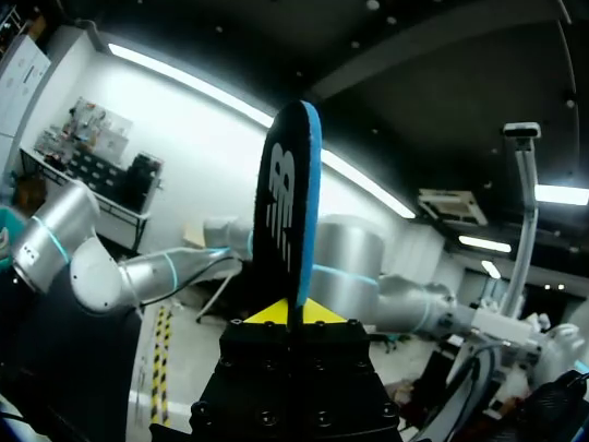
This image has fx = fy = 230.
So how far away from us is the surface at x=326, y=206 in this picture? Reply in plain English.
Looking through the camera, the surface at x=326, y=206 is about 11.9ft away.

What distance separates the surface at x=164, y=183 from the camera? Reply in plain English.
The surface at x=164, y=183 lies at roughly 8.5ft from the camera.

The surface at x=196, y=136 closer than 20ft to the lens? Write 1 for yes and 0 for no.
1

What distance separates the surface at x=203, y=79 from the camera? Reply in plain English.
From where the picture was taken, the surface at x=203, y=79 is about 7.3ft away.

What's the camera's distance to the surface at x=377, y=213? Reply in plain English.
The photo places the surface at x=377, y=213 at a depth of 13.3ft.

